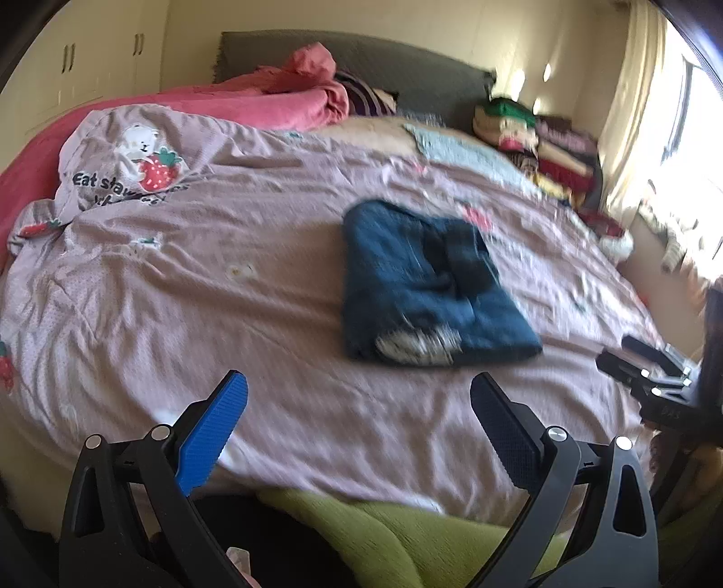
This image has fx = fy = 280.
How far back from the lens is the green cushion located at [389, 534], in cm?
Seen from the camera, the green cushion located at [389, 534] lies at a depth of 10.7 centimeters.
Is it the case that pixel [170, 295] lies farther from the camera than the rolled pink duvet located at [271, 104]? Yes or no?
no
between the pink strawberry-print bedsheet located at [235, 290] and pixel [561, 222] which is further from camera
Between the pink strawberry-print bedsheet located at [235, 290] and pixel [561, 222], the object deeper in the scene is pixel [561, 222].
How much farther than pixel [181, 432] is pixel [349, 415] from the camera, in cm?
How much farther pixel [349, 415] is than pixel [181, 432] from the camera: 11.5 centimeters.
need distance the pink strawberry-print bedsheet located at [235, 290] to the rolled pink duvet located at [271, 104]
Use cm.
The direct distance between the pink strawberry-print bedsheet located at [235, 290] and the rolled pink duvet located at [271, 104] works out to 69.7 centimeters.
